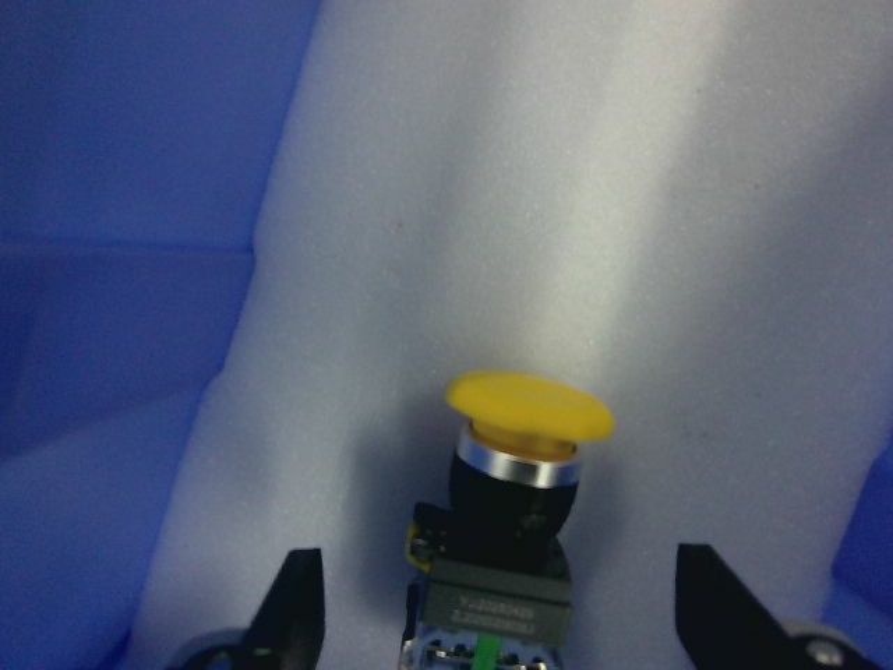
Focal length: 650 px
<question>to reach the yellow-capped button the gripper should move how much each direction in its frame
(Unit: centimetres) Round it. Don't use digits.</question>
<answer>right one centimetre; up four centimetres; back one centimetre</answer>
